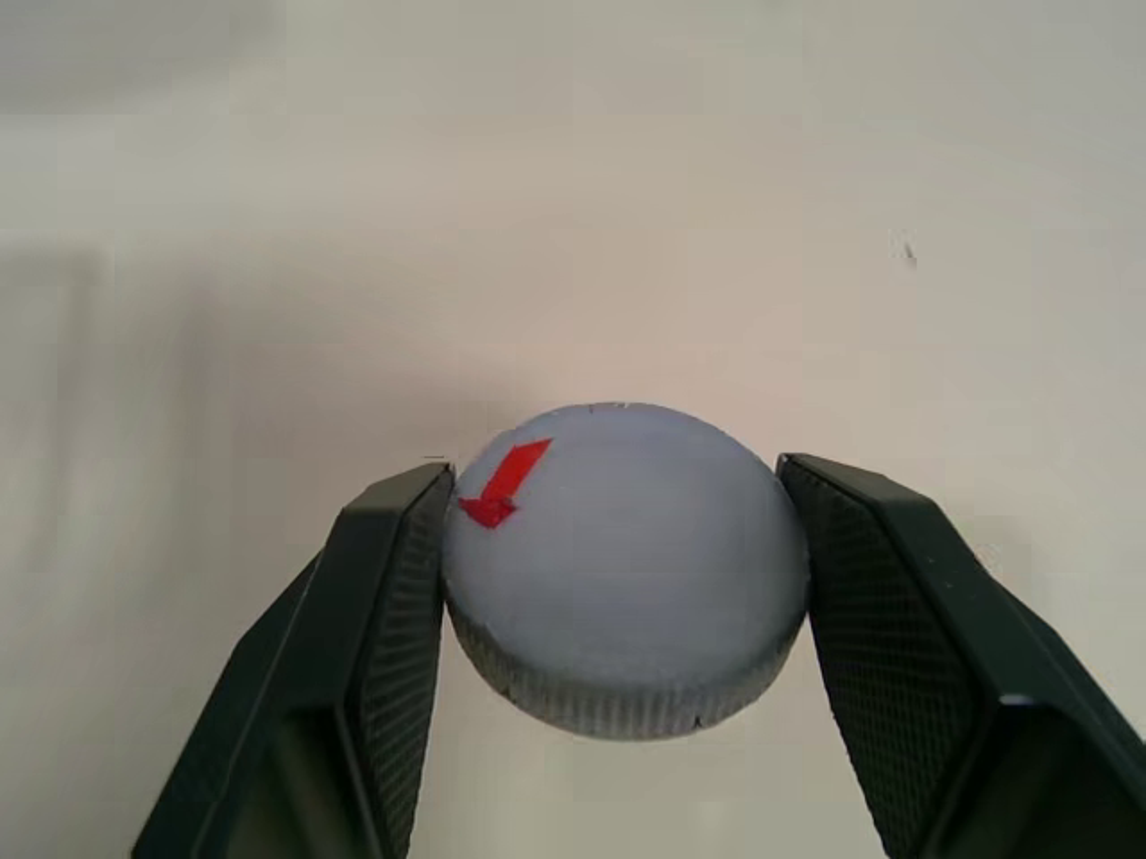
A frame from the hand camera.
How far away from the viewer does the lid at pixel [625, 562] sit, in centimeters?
8.1 cm
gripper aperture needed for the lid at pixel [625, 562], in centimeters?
4.5 cm
